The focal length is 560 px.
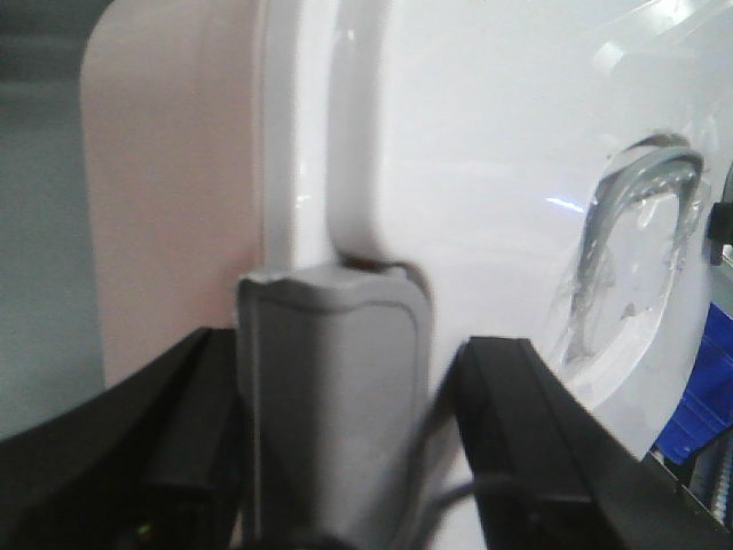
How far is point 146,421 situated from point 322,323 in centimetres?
2.8

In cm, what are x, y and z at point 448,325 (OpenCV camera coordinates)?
(1.9, 1.6, 11.4)

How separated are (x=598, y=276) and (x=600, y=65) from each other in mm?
69

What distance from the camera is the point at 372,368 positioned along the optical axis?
92 mm

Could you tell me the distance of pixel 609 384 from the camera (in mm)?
246

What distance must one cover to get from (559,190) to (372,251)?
2.71 inches

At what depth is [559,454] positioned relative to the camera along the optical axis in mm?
76

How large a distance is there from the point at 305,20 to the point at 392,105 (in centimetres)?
1.9

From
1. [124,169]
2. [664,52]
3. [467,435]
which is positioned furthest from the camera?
[664,52]

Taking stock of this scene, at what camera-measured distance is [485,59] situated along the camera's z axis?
10.7 cm

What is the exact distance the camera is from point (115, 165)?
134 millimetres

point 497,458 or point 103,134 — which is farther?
point 103,134

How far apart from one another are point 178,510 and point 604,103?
0.14m

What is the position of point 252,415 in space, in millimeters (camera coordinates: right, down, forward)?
(-16, 27, 93)

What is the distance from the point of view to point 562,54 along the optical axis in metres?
0.13

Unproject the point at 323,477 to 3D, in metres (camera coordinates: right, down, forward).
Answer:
(-0.005, 0.038, 0.094)

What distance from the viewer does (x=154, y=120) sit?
11.7 cm

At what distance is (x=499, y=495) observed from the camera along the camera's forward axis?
0.255 feet

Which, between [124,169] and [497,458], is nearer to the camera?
[497,458]

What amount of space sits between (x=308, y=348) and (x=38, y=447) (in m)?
0.04

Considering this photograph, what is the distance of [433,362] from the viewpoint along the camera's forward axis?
109mm

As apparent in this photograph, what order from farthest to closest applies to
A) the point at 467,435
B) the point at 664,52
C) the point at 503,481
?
the point at 664,52
the point at 467,435
the point at 503,481

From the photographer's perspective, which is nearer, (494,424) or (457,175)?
(494,424)
